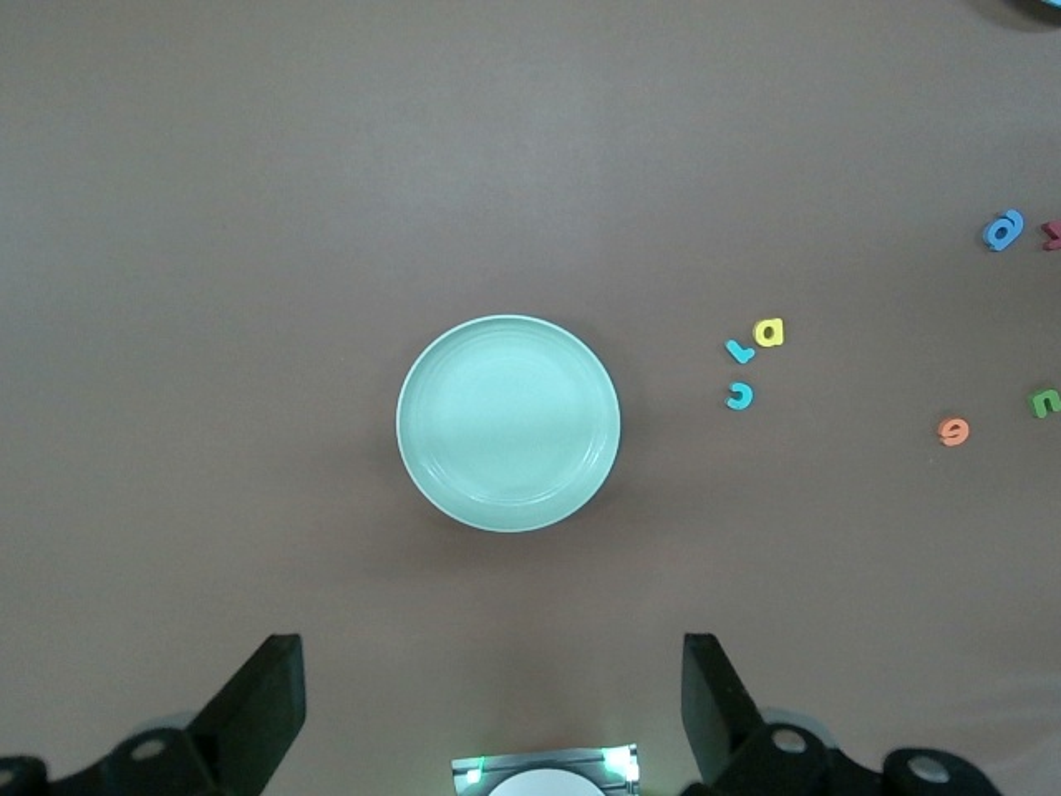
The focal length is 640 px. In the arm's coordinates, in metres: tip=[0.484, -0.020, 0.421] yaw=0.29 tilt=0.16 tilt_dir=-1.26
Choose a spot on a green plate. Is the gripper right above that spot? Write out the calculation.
Green plate: pixel (506, 402)
Where the gripper would land: (521, 360)
Offset right in the picture ≈ -0.014 m
Offset up in the picture ≈ -0.037 m
Picture right, in the arm's axes = (cos(yaw), sin(yaw)) = (cos(0.29), sin(0.29)) = (0.958, 0.286)
Picture up, in the arm's axes = (-sin(yaw), cos(yaw)) = (-0.286, 0.958)
Move = offset right × picture right + offset up × picture up = -0.014 × (0.958, 0.286) + (-0.037) × (-0.286, 0.958) = (-0.003, -0.039) m
New position = tip + move = (0.484, -0.020) + (-0.003, -0.039) = (0.481, -0.059) m
Distance to move = √((-0.003)² + (-0.039)²) = 0.039 m
Lined up (within 0.02 m)? 0.039 ≥ 0.02, so no
